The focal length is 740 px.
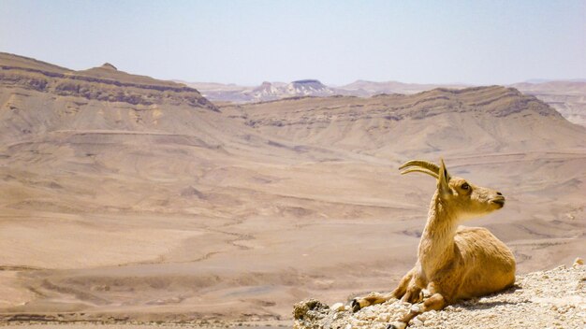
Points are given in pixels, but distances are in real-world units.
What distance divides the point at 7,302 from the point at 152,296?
6666 mm

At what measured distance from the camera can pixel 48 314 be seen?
99.9ft

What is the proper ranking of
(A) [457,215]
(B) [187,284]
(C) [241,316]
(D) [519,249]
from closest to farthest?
(A) [457,215] < (C) [241,316] < (B) [187,284] < (D) [519,249]

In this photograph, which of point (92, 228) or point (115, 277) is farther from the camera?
point (92, 228)

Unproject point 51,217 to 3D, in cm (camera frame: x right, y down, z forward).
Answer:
(-1800, 395, 5491)

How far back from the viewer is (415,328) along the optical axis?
6094 millimetres

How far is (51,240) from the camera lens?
1853 inches

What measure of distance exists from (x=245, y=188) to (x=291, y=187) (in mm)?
4846

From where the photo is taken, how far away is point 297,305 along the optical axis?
761 centimetres

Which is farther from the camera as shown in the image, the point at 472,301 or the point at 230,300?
the point at 230,300

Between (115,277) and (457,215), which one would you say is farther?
(115,277)

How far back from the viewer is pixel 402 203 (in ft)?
235

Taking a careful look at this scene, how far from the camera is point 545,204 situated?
70.4 metres

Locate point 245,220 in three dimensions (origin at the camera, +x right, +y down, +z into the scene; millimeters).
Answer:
(-4091, 4820, 63625)

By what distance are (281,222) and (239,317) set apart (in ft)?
103

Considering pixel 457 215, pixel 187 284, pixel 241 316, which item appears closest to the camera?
pixel 457 215

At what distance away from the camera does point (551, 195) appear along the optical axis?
255 ft

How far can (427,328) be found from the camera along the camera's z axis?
237 inches

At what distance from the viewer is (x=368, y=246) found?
49.3 meters

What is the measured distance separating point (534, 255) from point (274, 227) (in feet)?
70.8

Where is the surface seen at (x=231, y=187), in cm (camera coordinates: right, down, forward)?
(-630, 236, 7550)

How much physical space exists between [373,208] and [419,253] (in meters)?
60.5

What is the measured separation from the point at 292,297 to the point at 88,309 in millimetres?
9575
